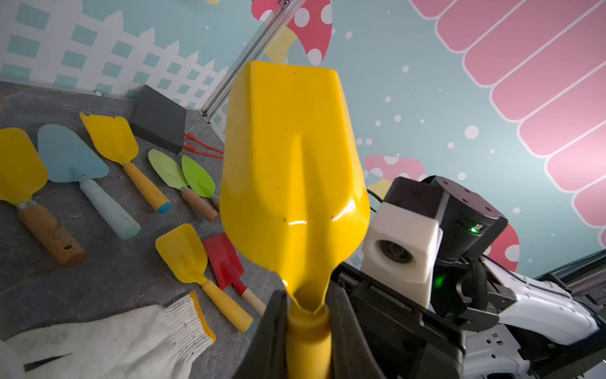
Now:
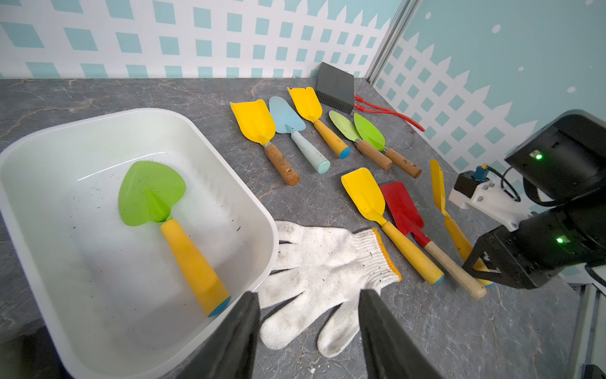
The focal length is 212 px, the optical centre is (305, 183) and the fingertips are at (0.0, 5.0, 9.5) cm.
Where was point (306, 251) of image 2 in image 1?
[88, 358]
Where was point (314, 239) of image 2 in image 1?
[104, 335]
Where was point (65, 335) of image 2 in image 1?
out of view
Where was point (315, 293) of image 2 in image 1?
out of view
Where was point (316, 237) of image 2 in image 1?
[108, 331]
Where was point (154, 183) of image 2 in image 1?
out of view
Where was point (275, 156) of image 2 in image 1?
[41, 225]
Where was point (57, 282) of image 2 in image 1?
out of view
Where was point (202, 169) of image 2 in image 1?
out of view
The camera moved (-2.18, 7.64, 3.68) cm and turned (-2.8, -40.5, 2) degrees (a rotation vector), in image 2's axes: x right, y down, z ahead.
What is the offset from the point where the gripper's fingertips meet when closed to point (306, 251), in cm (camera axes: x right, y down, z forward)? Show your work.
Match in image 1: (88, 358)
Lens distortion: small, but non-square pixels can throw off triangulation
Estimated depth ≈ 28.1 cm
Right of the camera ≈ 0.0 cm
Down from the camera ≈ 8.4 cm
From the fingertips = (right, down, depth) − fingertips = (0.0, 8.4, 28.1) − (0.0, 5.0, 9.5) = (0.0, 3.4, 18.6) cm
Between the fingers? no
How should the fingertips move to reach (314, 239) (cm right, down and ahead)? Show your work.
Match in image 1: (104, 335)
Lens distortion: small, but non-square pixels can throw off triangulation
Estimated depth ≈ 29.4 cm
Right of the camera ≈ 1.1 cm
Down from the camera ≈ 7.3 cm
From the fingertips = (right, down, depth) − fingertips = (1.1, 7.3, 29.4) − (0.0, 5.0, 9.5) = (1.1, 2.3, 19.9) cm
Between the fingers? no
